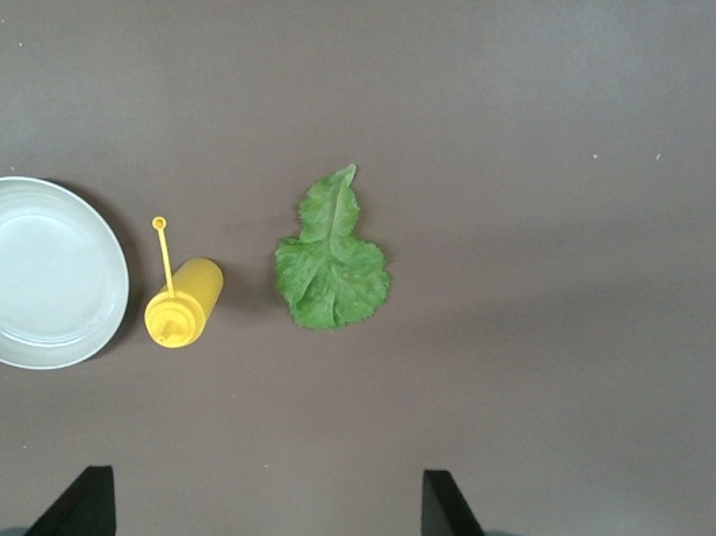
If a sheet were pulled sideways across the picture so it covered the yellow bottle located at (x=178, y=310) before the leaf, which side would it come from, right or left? left
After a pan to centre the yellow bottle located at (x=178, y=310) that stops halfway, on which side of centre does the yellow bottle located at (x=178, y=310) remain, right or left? left
